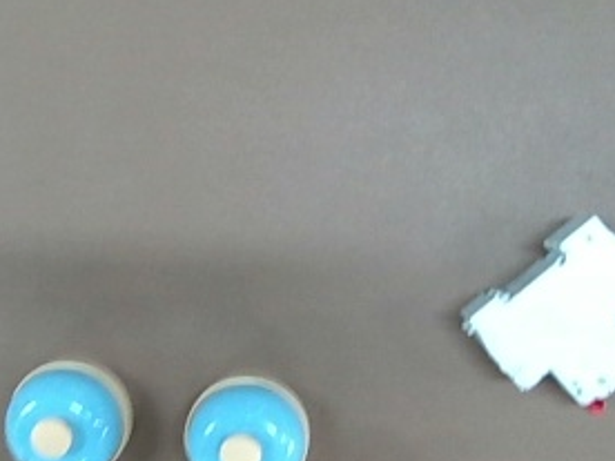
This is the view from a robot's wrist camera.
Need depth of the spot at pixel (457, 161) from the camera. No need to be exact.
Seen from the camera, the spot at pixel (457, 161) lies at a depth of 43cm.
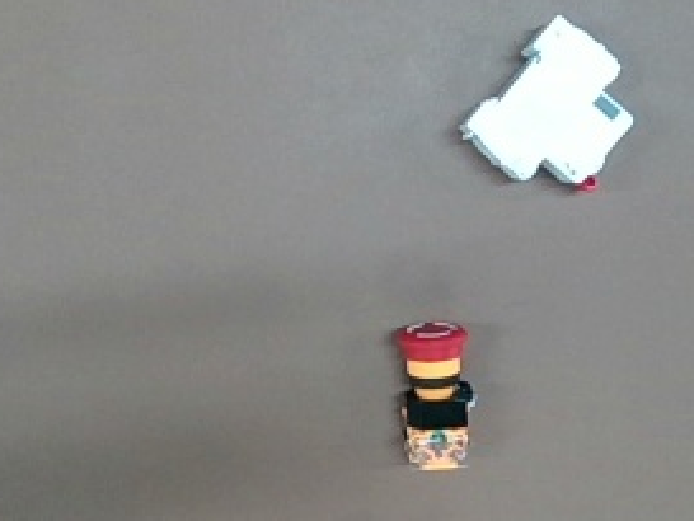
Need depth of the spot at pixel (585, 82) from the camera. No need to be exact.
Seen from the camera, the spot at pixel (585, 82) lies at a depth of 51cm.
